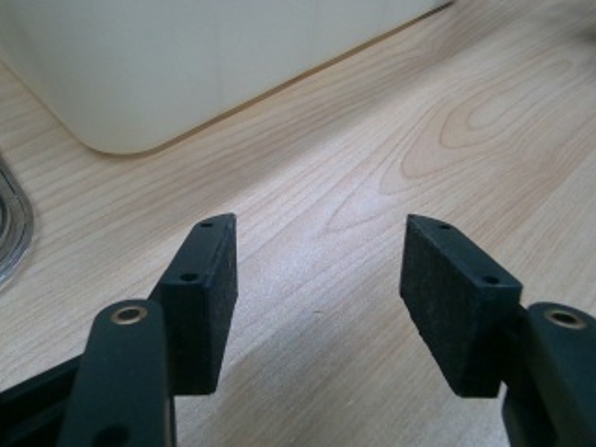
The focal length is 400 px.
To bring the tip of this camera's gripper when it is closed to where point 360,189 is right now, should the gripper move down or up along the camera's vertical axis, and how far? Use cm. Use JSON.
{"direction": "up", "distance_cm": 2.0}

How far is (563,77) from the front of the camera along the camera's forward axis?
9.11 inches

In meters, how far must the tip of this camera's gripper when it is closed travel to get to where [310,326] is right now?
0.028

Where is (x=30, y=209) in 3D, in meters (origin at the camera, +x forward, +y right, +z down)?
(0.143, -0.098, -0.005)

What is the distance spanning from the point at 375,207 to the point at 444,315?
0.267ft

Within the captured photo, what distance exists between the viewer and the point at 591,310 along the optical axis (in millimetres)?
135

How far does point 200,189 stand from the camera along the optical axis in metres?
0.157

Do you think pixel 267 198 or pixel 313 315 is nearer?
pixel 313 315

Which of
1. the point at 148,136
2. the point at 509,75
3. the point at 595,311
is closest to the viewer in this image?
the point at 595,311

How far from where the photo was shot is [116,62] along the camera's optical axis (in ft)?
0.426

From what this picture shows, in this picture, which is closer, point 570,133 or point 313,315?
point 313,315

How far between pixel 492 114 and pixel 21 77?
22.6 cm

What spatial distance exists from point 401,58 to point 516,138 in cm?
8.1

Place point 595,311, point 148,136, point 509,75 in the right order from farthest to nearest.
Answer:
1. point 509,75
2. point 148,136
3. point 595,311

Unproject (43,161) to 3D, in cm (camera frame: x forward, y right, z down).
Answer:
(16.0, -10.5, -2.6)

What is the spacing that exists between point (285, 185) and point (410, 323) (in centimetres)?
7.0

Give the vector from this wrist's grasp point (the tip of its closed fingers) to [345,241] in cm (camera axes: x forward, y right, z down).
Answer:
(3.3, 1.1, 0.0)

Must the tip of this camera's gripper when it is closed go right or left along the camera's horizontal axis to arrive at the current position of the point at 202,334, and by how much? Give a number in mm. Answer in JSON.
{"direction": "left", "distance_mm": 23}

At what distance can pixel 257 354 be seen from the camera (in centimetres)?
11.7

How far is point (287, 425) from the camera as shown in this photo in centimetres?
10.6

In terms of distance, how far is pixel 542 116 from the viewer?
0.205m

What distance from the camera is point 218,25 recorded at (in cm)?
14.9

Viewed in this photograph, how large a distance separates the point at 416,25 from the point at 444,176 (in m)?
0.141

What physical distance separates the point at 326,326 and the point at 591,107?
0.628ft

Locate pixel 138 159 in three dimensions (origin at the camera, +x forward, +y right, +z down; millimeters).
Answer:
(164, -66, -27)

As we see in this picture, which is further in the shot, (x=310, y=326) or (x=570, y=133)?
(x=570, y=133)

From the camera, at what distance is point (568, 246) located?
0.152 metres
